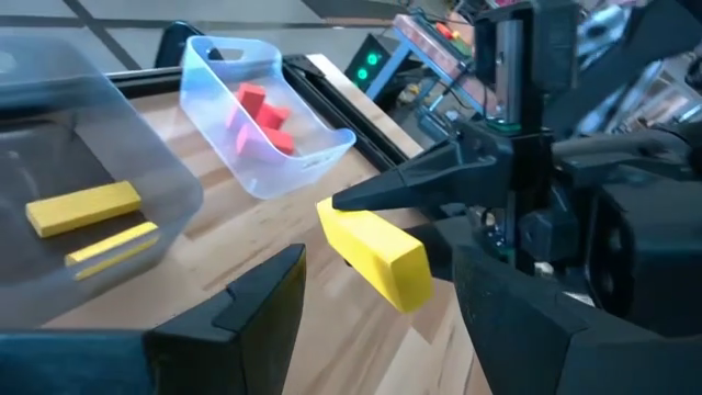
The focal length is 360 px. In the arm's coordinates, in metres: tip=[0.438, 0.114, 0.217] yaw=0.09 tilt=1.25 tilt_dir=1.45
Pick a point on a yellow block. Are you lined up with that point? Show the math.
Yellow block: at (61, 213)
Spot straight below the gripper: below the image
Error right in the image ≈ -0.148 m
Error up in the image ≈ 0.123 m
Image right, in the arm's axes = (cos(yaw), sin(yaw)) = (cos(0.09), sin(0.09)) = (0.996, 0.090)
Image up, in the arm's axes = (-sin(yaw), cos(yaw)) = (-0.090, 0.996)
Move = error right · image right + error up · image up = -0.148 · (0.996, 0.090) + 0.123 · (-0.090, 0.996) = (-0.158, 0.109) m
Target = tip + move = (0.438, 0.114) + (-0.158, 0.109) = (0.280, 0.223) m
Length of the move = √((-0.158)² + 0.109²) = 0.192 m
Lined up (within 0.02 m)? 0.192 ≥ 0.02, so no
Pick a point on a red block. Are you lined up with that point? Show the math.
Red block: at (271, 116)
Spot straight below the gripper: below the image
Error right in the image ≈ -0.028 m
Error up in the image ≈ 0.350 m
Image right, in the arm's axes = (cos(yaw), sin(yaw)) = (cos(0.09), sin(0.09)) = (0.996, 0.090)
Image up, in the arm's axes = (-sin(yaw), cos(yaw)) = (-0.090, 0.996)
Move = error right · image right + error up · image up = -0.028 · (0.996, 0.090) + 0.350 · (-0.090, 0.996) = (-0.059, 0.346) m
Target = tip + move = (0.438, 0.114) + (-0.059, 0.346) = (0.379, 0.460) m
Length of the move = √((-0.059)² + 0.346²) = 0.351 m
Lined up (within 0.02 m)? 0.351 ≥ 0.02, so no
